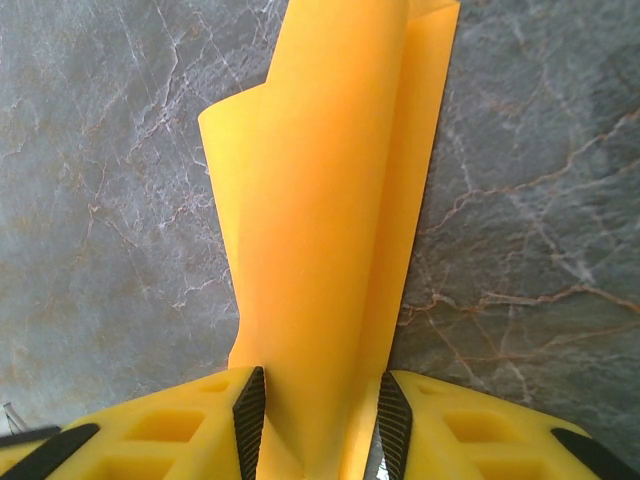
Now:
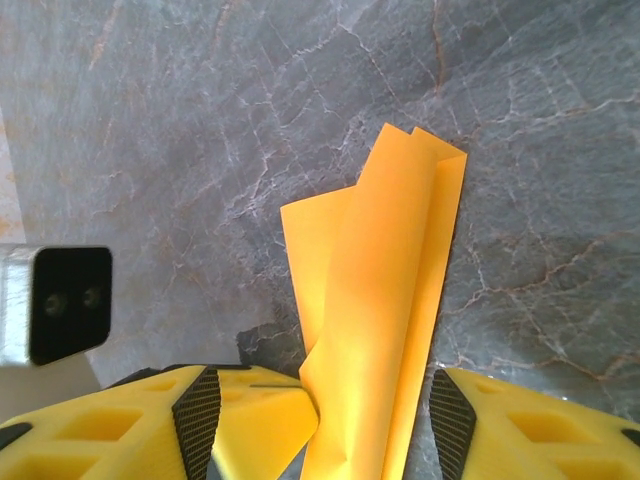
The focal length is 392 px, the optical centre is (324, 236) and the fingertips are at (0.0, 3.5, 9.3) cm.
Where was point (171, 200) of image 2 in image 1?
[77, 126]
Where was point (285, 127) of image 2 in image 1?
out of view
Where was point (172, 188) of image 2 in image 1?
[76, 110]
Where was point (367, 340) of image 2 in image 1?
[290, 284]
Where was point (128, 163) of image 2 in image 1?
[27, 85]
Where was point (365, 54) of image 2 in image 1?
out of view
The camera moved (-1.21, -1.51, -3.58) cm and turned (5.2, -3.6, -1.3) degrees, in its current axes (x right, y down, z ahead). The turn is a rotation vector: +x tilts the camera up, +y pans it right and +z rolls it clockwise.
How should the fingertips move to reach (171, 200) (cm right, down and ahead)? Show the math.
In image 1: (77, 126)
Lens distortion: small
Corrected for the turn = (77, 126) rotated by (-5.2, 3.6, 1.3) degrees = (117, 162)
Parallax in x = 117 − 171 = -54 px
Pixels from centre = 117 − 324 = -207 px
Depth = (focal length × move right − pixels from centre × move ahead) / parallax = (392 × (-1.21) − (-207) × (-3.58)) / (-54) = (-474.32 − 741.06) / (-54) = -1215.38 / (-54) = 22.5 cm
Right of the camera = (x − centre x) × depth / focal length = (171 − 324) × 22.5 / 392 = -8.8 cm
Down from the camera = (y − centre y) × depth / focal length = (200 − 236) × 22.5 / 392 = -2.1 cm
Offset = (right, down, depth) − fingertips = (-8.8, -2.1, 22.5) − (0.0, 3.5, 9.3) = (-8.8, -5.6, 13.2) cm
Between the fingers? no
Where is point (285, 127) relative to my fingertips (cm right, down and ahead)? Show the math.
In image 1: out of view, so can't triangulate
Depth by eye ≈ 14.8 cm
Right of the camera = (x − centre x) × depth / focal length = (285 − 324) × 14.8 / 392 = -1.5 cm
Down from the camera = (y − centre y) × depth / focal length = (127 − 236) × 14.8 / 392 = -4.1 cm
Offset = (right, down, depth) − fingertips = (-1.5, -4.1, 14.8) − (0.0, 3.5, 9.3) = (-1.5, -7.6, 5.5) cm
Between the fingers? no
